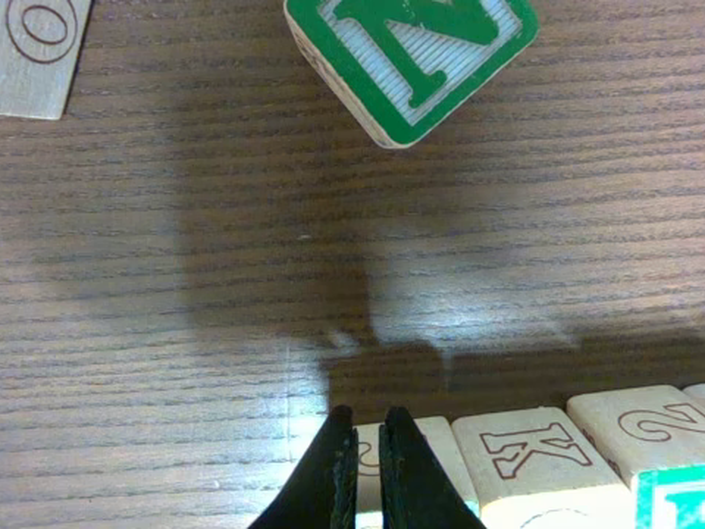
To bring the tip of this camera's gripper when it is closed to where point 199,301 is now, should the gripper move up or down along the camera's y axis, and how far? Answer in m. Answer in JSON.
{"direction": "up", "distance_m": 0.025}

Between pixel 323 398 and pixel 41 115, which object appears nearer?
pixel 41 115

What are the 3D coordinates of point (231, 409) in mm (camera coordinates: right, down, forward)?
(-30, 36, 118)

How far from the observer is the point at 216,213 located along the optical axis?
106mm

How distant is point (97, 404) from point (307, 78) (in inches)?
3.59

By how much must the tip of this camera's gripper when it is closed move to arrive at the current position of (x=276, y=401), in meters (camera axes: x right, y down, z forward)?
(-0.020, 0.000, 0.022)

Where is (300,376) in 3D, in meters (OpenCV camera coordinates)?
(-0.013, 0.027, 0.116)

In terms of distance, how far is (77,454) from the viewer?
119 millimetres

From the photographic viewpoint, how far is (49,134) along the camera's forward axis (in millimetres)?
101

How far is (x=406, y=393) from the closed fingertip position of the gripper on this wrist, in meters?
0.026

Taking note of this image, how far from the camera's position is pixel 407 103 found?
0.242ft

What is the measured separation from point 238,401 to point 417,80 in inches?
3.35

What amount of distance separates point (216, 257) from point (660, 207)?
10.3 centimetres

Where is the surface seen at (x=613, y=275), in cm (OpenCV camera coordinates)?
(6.3, 0.3, 11.3)

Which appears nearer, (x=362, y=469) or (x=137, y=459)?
(x=362, y=469)

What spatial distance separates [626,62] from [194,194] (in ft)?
0.323

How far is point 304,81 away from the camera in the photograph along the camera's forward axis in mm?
101

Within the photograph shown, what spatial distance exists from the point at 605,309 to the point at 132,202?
113 millimetres

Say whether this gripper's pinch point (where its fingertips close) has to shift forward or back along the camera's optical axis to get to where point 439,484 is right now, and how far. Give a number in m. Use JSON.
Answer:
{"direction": "back", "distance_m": 0.029}

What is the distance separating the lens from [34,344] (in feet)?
0.367

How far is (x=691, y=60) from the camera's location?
4.00 inches

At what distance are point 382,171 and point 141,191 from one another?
53 millimetres

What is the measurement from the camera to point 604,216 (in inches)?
4.29

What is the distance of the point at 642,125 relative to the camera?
105 millimetres
